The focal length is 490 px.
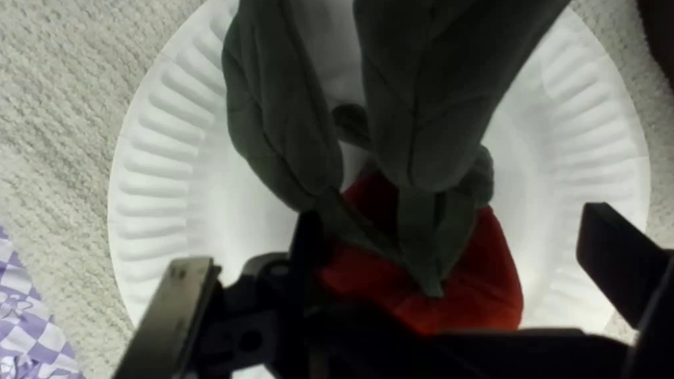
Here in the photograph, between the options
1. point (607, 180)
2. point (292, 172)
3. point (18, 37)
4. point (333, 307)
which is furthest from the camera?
point (607, 180)

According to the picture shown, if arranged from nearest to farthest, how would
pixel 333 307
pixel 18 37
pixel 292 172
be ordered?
pixel 333 307, pixel 292 172, pixel 18 37

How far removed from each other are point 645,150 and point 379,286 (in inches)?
5.64

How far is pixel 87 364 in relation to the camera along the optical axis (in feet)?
0.718

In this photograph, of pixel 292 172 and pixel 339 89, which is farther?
pixel 339 89

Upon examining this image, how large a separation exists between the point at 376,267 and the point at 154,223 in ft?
0.347

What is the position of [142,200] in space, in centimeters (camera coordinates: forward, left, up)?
(20.2, 7.8, -0.4)

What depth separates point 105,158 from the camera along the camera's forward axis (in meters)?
0.202

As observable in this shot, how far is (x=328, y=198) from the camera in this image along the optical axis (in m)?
0.150

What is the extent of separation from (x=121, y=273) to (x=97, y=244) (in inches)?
0.63

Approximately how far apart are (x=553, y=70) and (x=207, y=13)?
14.1cm

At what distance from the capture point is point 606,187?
21.1 cm

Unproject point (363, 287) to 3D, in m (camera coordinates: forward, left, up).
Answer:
(0.142, -0.008, -0.028)

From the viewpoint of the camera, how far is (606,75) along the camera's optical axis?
0.195 metres

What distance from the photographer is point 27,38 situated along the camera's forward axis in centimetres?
18.8

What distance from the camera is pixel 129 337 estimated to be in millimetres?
217

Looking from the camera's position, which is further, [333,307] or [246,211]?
[246,211]

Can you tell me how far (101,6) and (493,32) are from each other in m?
0.151

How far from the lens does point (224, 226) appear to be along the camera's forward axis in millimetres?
213

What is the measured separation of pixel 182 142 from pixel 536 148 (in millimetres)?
151

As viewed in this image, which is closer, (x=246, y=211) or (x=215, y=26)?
(x=215, y=26)

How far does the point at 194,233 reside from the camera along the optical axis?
0.692ft

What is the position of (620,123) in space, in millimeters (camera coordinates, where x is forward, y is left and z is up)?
(201, -122, 28)
